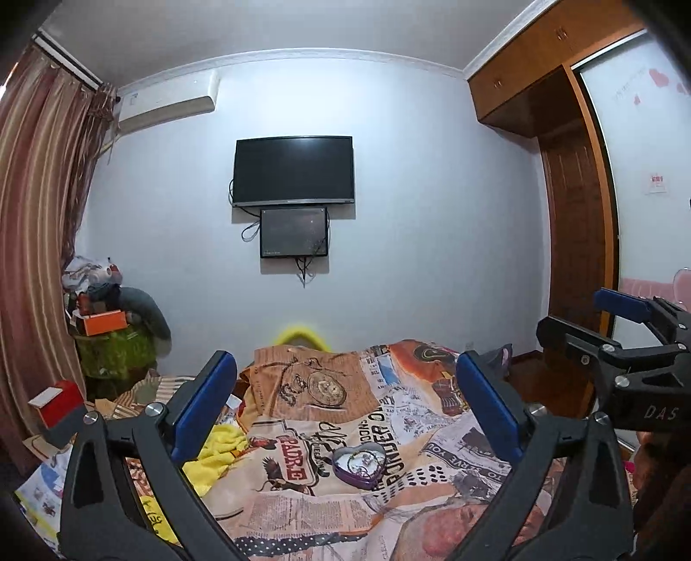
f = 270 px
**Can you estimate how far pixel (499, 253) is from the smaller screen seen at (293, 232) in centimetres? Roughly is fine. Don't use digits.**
One hundred fifty centimetres

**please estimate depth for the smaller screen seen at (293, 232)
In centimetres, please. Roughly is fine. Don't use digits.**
One hundred forty-eight centimetres

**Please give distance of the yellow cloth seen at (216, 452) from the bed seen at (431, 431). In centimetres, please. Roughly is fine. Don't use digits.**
Forty-eight centimetres

